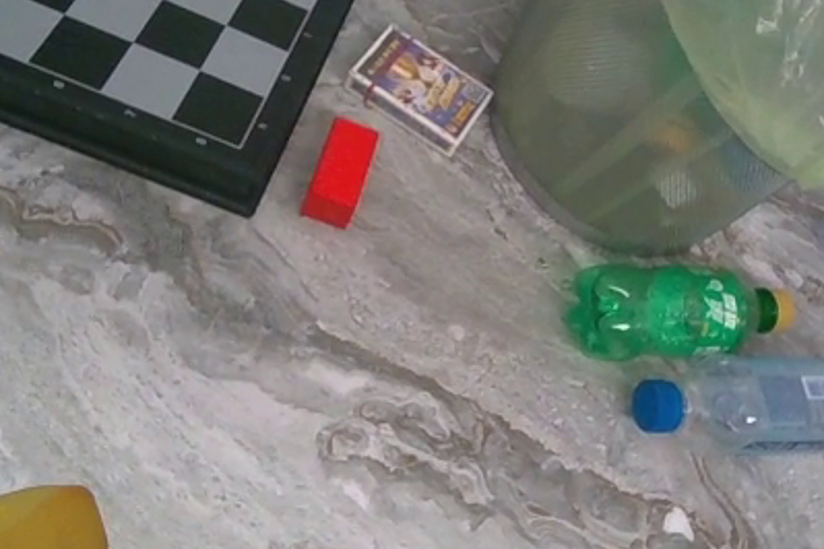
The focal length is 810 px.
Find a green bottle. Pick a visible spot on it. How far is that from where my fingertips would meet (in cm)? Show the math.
Where the fingertips would meet: pixel (504, 528), depth ≈ 9.3 cm
Green bottle: pixel (670, 308), depth ≈ 50.2 cm
Forward = object depth - fingertip depth = 50.2 - 9.3 = 40.9 cm
Right of the fingertips ≈ 10.8 cm
Down from the fingertips ≈ 1.7 cm
Distance = √(forward² + right² + down²) = √(40.9² + 10.8² + 1.7²) = 42.3 cm
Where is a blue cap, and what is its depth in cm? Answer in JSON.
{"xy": [657, 407], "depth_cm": 48.4}
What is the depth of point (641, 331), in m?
0.496
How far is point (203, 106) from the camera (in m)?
0.462
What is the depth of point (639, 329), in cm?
49.6
